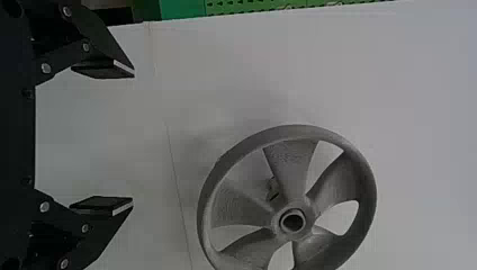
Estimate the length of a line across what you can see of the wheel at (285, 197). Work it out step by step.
True span: about 28.4 cm
Edges: (200, 197), (376, 197)
Apparent span = 376 - 200 = 176 px
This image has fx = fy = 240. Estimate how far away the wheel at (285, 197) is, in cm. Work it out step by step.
Depth = focal length * true span / apparent span = 240 * 28.4 / 176 = 38.7 cm
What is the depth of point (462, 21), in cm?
40.1
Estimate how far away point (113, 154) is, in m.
0.45
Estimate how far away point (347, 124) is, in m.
0.45
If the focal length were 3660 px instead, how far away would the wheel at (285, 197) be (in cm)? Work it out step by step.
Depth = focal length * true span / apparent span = 3660 * 28.4 / 176 = 590.6 cm
